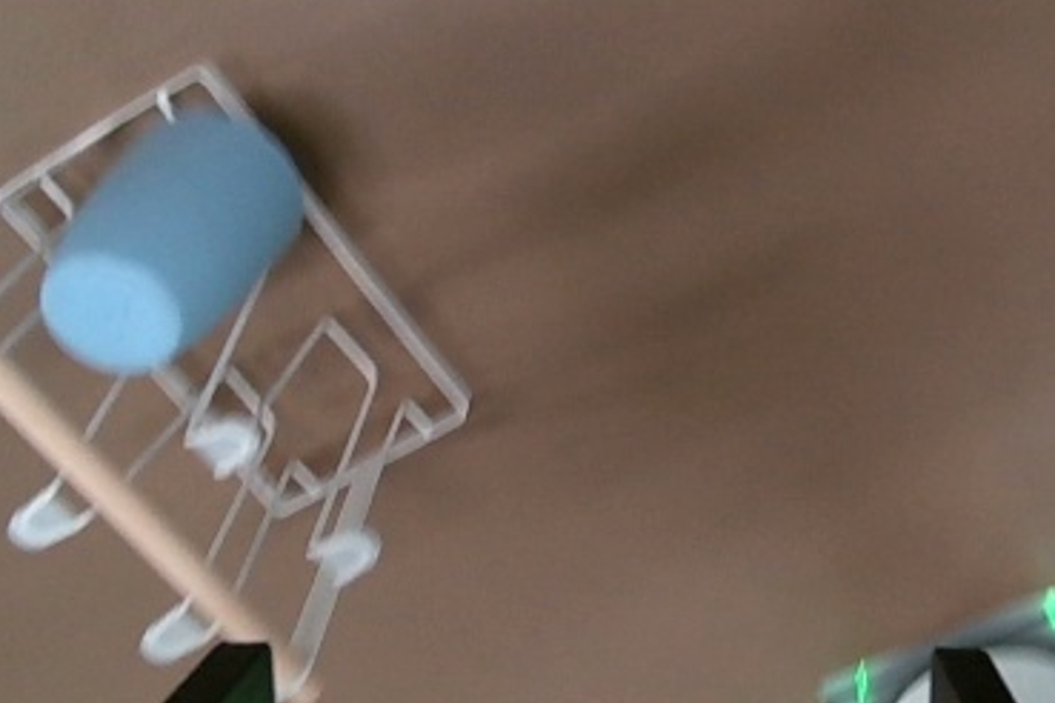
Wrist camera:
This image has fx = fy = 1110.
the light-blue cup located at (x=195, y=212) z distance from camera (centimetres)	45.3
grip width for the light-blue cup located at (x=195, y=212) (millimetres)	74
